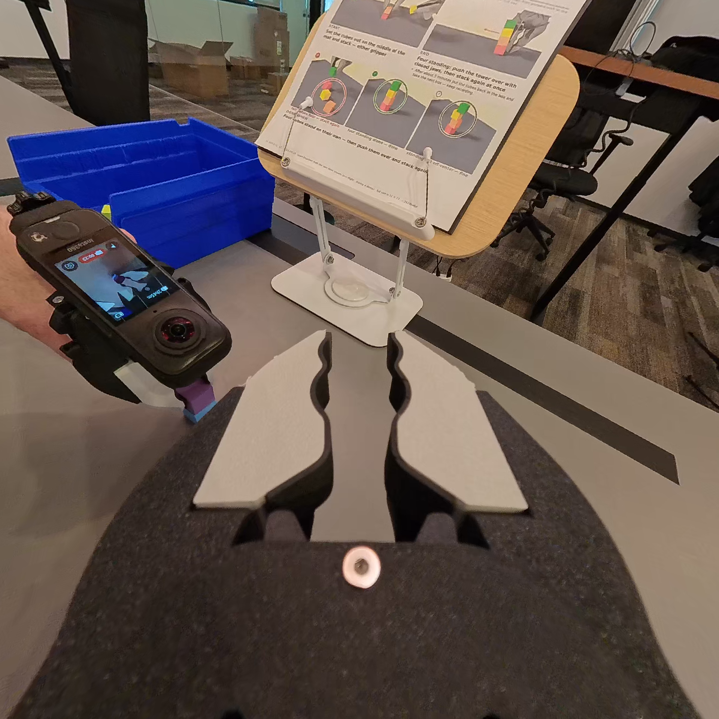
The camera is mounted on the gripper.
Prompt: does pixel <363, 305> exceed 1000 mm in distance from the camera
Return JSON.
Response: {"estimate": false}

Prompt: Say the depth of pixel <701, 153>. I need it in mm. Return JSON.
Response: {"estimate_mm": 2794}

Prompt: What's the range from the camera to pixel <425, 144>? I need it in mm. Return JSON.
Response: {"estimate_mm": 350}

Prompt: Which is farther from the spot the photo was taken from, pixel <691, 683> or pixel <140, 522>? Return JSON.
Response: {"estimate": "pixel <691, 683>"}

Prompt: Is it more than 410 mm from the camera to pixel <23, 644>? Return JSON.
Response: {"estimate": false}

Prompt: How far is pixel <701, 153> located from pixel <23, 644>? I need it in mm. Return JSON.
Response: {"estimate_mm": 4759}

